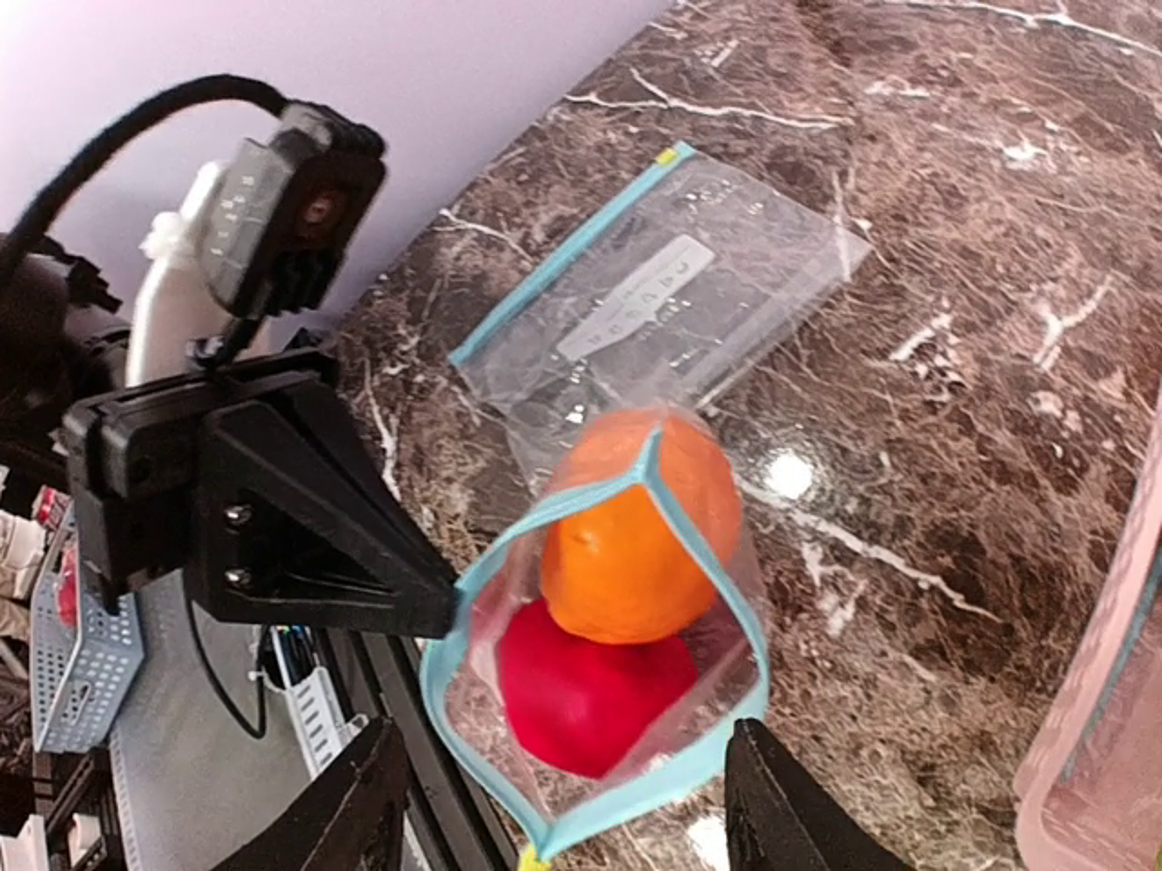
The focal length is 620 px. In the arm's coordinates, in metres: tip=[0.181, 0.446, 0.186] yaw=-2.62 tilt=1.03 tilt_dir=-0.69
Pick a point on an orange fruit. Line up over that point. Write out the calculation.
Orange fruit: pixel (623, 581)
Spot straight below the gripper: (783, 732)
Error right in the picture ≈ -0.016 m
Error up in the picture ≈ 0.044 m
Picture right, in the arm's axes = (cos(yaw), sin(yaw)) = (cos(-2.62), sin(-2.62)) = (-0.867, -0.498)
Picture up, in the arm's axes = (-sin(yaw), cos(yaw)) = (0.498, -0.867)
Move = error right × picture right + error up × picture up = -0.016 × (-0.867, -0.498) + 0.044 × (0.498, -0.867) = (0.036, -0.030) m
Goal = tip + move = (0.181, 0.446) + (0.036, -0.030) = (0.217, 0.416) m
Distance to move = √(0.036² + (-0.030)²) = 0.047 m
Already lined up (within 0.02 m)? 0.047 ≥ 0.02, so no
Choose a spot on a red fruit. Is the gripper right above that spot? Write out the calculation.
Red fruit: pixel (583, 697)
Spot straight below the gripper: (783, 732)
Error right in the picture ≈ -0.048 m
Error up in the picture ≈ 0.016 m
Picture right, in the arm's axes = (cos(yaw), sin(yaw)) = (cos(-2.62), sin(-2.62)) = (-0.867, -0.498)
Picture up, in the arm's axes = (-sin(yaw), cos(yaw)) = (0.498, -0.867)
Move = error right × picture right + error up × picture up = -0.048 × (-0.867, -0.498) + 0.016 × (0.498, -0.867) = (0.050, 0.010) m
Goal = tip + move = (0.181, 0.446) + (0.050, 0.010) = (0.231, 0.456) m
Distance to move = √(0.050² + 0.010²) = 0.051 m
Lined up (within 0.02 m)? 0.051 ≥ 0.02, so no
